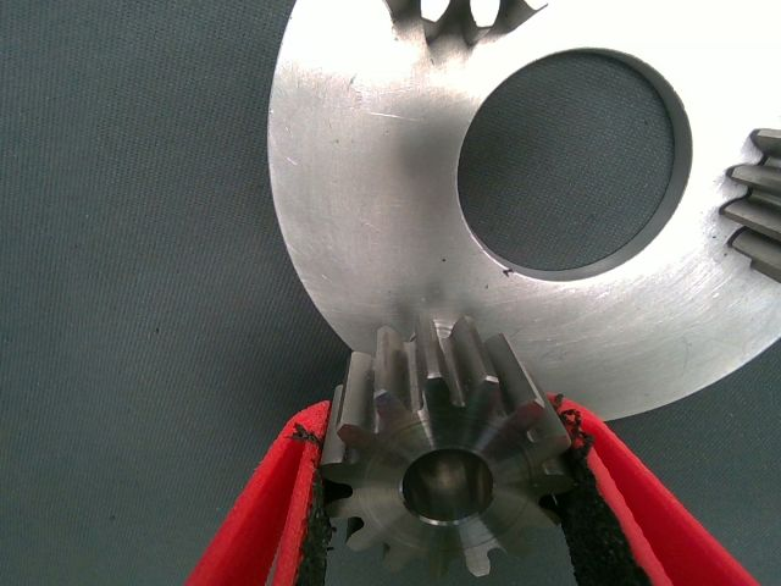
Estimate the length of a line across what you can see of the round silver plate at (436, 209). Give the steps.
Physical span: about 10.3 cm
Edge pixels: (276, 209), (731, 209)
Apparent span = 731 - 276 = 455 px
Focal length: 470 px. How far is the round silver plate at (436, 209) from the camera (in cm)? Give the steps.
Depth = focal length * physical span / apparent span = 470 * 10.3 / 455 = 10.6 cm
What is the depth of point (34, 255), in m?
0.13
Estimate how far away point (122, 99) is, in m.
0.11
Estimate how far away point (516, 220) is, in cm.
11.4
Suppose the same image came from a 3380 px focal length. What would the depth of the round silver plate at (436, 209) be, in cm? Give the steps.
Depth = focal length * physical span / apparent span = 3380 * 10.3 / 455 = 76.5 cm
